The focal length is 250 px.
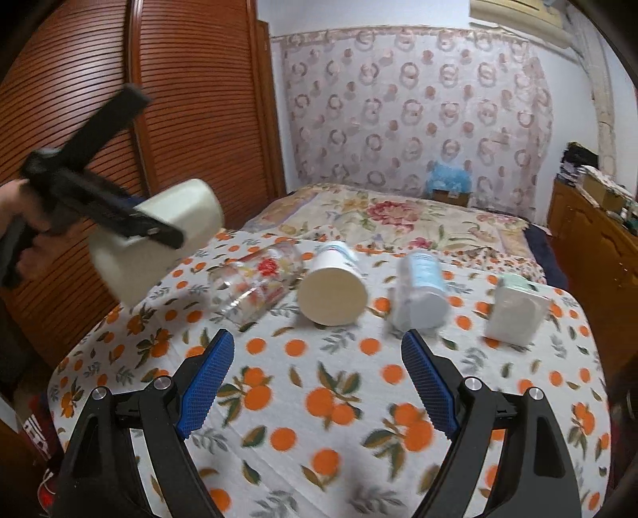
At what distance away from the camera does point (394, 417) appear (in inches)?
6.39

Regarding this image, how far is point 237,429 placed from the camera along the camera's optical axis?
162mm

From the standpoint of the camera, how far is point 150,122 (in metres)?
0.601

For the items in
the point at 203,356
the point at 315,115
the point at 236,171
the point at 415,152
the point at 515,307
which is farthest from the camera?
the point at 315,115

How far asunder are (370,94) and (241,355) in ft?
6.893

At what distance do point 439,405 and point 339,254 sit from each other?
0.656 feet

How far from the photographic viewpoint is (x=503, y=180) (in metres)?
1.455

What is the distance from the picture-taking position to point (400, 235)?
96.8 cm

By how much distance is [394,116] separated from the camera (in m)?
1.641

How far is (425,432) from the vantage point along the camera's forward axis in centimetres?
14.6

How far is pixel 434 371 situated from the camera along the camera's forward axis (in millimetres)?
82

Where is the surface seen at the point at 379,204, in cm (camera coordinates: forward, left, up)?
(124.7, -33.0, 33.9)

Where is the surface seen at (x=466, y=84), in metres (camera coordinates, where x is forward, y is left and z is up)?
(1.210, -1.138, 1.405)

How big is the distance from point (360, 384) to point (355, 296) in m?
0.082

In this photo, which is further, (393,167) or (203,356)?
(393,167)

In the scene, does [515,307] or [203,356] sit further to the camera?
[515,307]

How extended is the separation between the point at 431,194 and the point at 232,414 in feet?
6.244

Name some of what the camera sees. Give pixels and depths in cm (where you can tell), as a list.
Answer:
- wooden cabinet (598, 247)
- floral bedspread (379, 215): 114.1 cm
- blue band (340, 248)
- cloth (319, 398): 18.5 cm
- clear flowered glass (255, 285)
- ribbed wooden wardrobe (159, 99): 59.3 cm
